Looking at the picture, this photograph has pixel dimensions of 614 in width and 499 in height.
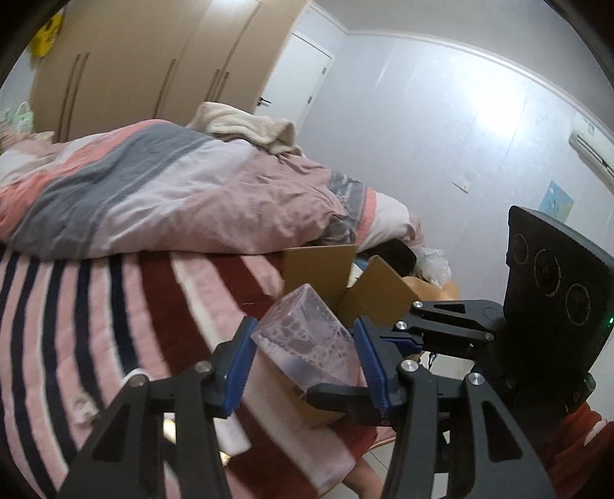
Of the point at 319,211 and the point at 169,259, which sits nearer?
the point at 169,259

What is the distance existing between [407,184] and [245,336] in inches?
87.64

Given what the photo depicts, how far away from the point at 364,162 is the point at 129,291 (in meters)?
2.387

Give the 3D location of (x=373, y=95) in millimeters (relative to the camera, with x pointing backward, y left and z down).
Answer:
(-2012, -737, -1785)

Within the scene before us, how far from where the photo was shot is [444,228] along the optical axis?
5.814 ft

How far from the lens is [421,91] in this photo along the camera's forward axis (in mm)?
1649

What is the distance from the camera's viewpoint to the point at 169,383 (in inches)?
2.58

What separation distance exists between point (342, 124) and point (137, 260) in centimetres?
261.6

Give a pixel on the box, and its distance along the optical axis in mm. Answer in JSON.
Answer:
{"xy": [380, 292], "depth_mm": 337}

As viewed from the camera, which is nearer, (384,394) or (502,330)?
(384,394)

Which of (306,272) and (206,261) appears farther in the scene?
(206,261)

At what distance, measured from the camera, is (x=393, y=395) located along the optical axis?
0.209 feet

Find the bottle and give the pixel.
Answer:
[305,338]

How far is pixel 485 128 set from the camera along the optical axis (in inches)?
52.41

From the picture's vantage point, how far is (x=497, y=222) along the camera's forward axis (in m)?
1.422

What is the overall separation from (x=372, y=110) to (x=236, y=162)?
7.045 ft

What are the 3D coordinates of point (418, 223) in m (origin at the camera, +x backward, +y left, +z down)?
(-0.822, -0.432, -0.142)

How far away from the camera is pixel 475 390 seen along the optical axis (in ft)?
0.180

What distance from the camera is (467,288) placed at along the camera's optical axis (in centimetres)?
167.2
